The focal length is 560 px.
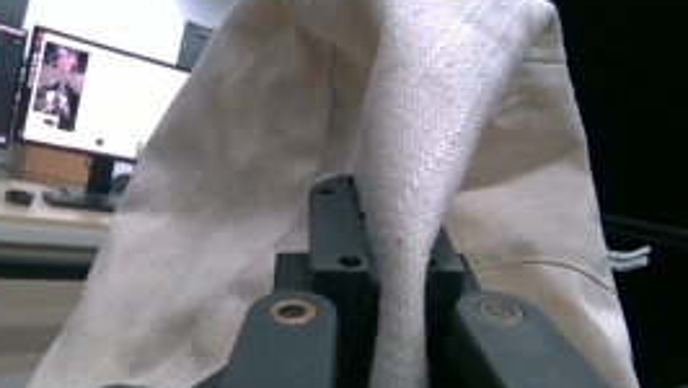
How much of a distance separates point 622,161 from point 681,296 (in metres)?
0.289

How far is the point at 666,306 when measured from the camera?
114.4cm

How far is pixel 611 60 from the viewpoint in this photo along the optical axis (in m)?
1.217

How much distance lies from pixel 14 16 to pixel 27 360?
3.911 ft

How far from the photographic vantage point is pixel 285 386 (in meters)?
0.059

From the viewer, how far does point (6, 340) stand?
1377 mm

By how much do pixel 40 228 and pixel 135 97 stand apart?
67.6cm

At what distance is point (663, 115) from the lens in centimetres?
113.2

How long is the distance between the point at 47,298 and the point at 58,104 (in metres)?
0.626

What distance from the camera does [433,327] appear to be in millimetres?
82

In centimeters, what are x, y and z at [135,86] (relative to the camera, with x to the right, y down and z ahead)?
(-70.3, -36.2, 184.6)

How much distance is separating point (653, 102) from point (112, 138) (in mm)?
1538

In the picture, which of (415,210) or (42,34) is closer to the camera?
(415,210)

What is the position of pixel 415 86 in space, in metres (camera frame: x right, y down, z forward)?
(0.012, -0.019, 0.100)

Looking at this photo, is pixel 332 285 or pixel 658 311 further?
pixel 658 311

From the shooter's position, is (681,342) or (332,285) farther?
(681,342)

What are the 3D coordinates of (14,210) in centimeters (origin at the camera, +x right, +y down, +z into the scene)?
(-85.0, 4.3, 138.7)

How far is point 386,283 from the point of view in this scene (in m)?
0.085

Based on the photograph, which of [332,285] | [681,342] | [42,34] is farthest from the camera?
[42,34]

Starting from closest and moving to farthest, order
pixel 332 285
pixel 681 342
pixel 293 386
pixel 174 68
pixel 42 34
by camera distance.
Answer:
pixel 293 386 < pixel 332 285 < pixel 681 342 < pixel 42 34 < pixel 174 68

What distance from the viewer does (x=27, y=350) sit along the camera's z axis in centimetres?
141.5

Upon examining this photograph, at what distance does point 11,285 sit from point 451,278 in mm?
1556

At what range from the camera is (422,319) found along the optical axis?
0.082 metres
